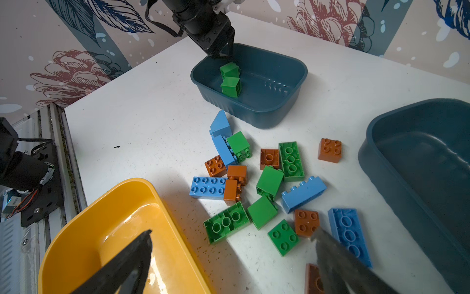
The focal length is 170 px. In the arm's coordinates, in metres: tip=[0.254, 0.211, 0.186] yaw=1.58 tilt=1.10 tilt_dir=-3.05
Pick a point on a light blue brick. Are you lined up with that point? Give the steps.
Light blue brick: at (208, 188)
Going straight down, the gripper lands at: (252, 258)
Offset right in the image ~ -0.067 m
Offset up in the image ~ 0.096 m
Image right, in the arm's axes = (cos(yaw), sin(yaw)) = (cos(1.58), sin(1.58)) = (-0.009, 1.000)
Image up, in the arm's axes = (-sin(yaw), cos(yaw)) = (-1.000, -0.009)
Move = offset right * image right + offset up * image up = -0.067 * (-0.009, 1.000) + 0.096 * (-1.000, -0.009) = (-0.095, -0.068) m
Goal = tip + move = (0.254, 0.211) + (-0.095, -0.068) = (0.159, 0.143) m
Length of the move = sqrt((-0.095)**2 + (-0.068)**2) = 0.117 m
Lined up (within 0.02 m)? 0.117 >= 0.02, so no
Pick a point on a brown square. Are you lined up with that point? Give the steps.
Brown square: at (270, 154)
Going straight down, the gripper lands at: (252, 258)
Offset right in the image ~ 0.043 m
Offset up in the image ~ 0.143 m
Image right, in the arm's axes = (cos(yaw), sin(yaw)) = (cos(1.58), sin(1.58)) = (-0.009, 1.000)
Image up, in the arm's axes = (-sin(yaw), cos(yaw)) = (-1.000, -0.009)
Move = offset right * image right + offset up * image up = 0.043 * (-0.009, 1.000) + 0.143 * (-1.000, -0.009) = (-0.143, 0.042) m
Goal = tip + move = (0.254, 0.211) + (-0.143, 0.042) = (0.111, 0.253) m
Length of the move = sqrt((-0.143)**2 + 0.042**2) = 0.149 m
Lined up (within 0.02 m)? 0.149 >= 0.02, so no
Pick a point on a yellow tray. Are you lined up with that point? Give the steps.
Yellow tray: at (129, 210)
Going straight down, the gripper lands at: (252, 258)
Offset right in the image ~ -0.210 m
Offset up in the image ~ 0.070 m
Image right, in the arm's axes = (cos(yaw), sin(yaw)) = (cos(1.58), sin(1.58)) = (-0.009, 1.000)
Image up, in the arm's axes = (-sin(yaw), cos(yaw)) = (-1.000, -0.009)
Move = offset right * image right + offset up * image up = -0.210 * (-0.009, 1.000) + 0.070 * (-1.000, -0.009) = (-0.068, -0.211) m
Goal = tip + move = (0.254, 0.211) + (-0.068, -0.211) = (0.186, 0.000) m
Length of the move = sqrt((-0.068)**2 + (-0.211)**2) = 0.222 m
Lined up (within 0.02 m)? 0.222 >= 0.02, so no
